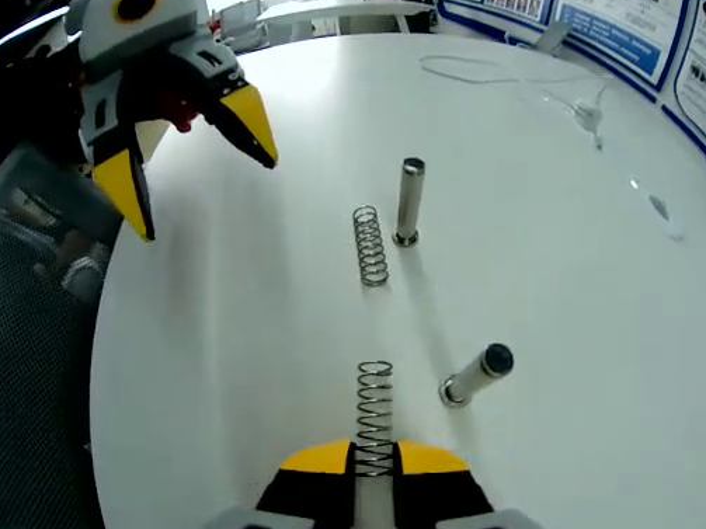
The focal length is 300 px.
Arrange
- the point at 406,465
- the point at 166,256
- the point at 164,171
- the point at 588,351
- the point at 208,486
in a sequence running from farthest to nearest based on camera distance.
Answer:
the point at 164,171
the point at 166,256
the point at 588,351
the point at 208,486
the point at 406,465

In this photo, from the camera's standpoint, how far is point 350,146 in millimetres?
252

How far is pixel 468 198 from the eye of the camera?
0.21 meters

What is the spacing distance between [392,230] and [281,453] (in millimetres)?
147

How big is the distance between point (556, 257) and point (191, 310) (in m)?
0.25

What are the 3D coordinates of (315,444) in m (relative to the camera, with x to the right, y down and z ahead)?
(-0.020, 0.084, 0.121)

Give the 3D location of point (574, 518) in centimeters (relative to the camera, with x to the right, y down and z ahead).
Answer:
(11.8, 13.2, 7.8)

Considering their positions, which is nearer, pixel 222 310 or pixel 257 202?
pixel 222 310

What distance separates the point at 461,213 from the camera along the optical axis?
19.8 cm

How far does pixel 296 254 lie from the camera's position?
18.5cm

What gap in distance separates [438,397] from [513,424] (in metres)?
0.04

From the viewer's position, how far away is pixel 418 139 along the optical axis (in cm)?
25.5

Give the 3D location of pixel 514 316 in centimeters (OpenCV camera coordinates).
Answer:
(9.3, 2.8, 15.1)

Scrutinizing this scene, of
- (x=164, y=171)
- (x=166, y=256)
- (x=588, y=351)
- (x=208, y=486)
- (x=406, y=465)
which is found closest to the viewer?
(x=406, y=465)

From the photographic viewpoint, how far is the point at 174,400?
13.5cm

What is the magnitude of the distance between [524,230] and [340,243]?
0.429 ft

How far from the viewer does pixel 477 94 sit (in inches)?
12.98

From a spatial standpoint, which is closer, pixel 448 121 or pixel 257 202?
pixel 257 202

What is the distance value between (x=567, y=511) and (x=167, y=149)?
497 mm

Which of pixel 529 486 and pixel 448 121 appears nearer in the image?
pixel 529 486

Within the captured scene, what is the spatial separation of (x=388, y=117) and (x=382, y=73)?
157 millimetres

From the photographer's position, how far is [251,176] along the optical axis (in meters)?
0.24

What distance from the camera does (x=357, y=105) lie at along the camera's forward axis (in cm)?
30.4
